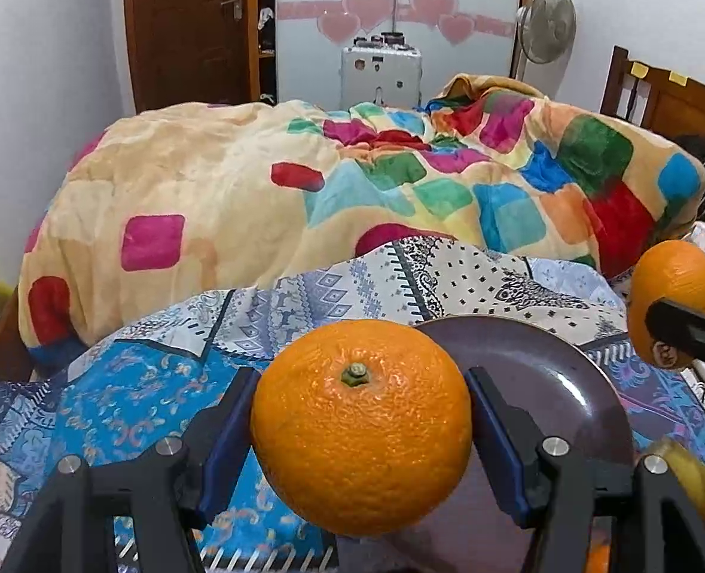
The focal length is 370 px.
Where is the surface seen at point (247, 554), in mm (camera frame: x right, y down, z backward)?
(-59, 147, -156)

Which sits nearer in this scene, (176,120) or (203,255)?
(203,255)

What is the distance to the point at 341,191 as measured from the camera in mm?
463

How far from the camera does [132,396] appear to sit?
232 mm

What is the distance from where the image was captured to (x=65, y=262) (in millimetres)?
426

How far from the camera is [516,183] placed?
0.572 metres

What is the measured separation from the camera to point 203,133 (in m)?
0.627

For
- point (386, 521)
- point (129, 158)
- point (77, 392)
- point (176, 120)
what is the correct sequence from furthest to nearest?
1. point (176, 120)
2. point (129, 158)
3. point (77, 392)
4. point (386, 521)

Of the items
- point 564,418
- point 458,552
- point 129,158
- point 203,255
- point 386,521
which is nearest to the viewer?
point 386,521

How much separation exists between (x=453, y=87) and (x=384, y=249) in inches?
32.17

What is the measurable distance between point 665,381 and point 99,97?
264.8 centimetres

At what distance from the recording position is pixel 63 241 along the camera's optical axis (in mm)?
430

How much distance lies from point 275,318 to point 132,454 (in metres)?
0.209

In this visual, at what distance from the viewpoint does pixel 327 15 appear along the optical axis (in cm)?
149.7

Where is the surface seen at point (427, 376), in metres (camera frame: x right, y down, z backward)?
(0.019, 0.023, -0.092)

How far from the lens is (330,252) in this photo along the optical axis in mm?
406

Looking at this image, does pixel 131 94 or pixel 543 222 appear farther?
pixel 131 94

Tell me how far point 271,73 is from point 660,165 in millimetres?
1822

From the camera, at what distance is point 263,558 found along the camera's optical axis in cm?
15.6

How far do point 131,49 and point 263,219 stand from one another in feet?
7.936

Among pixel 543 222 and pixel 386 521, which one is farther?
pixel 543 222

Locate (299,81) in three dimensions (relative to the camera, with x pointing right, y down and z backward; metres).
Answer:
(-0.286, -1.070, -1.702)

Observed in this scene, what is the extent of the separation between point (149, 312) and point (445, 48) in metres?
1.996
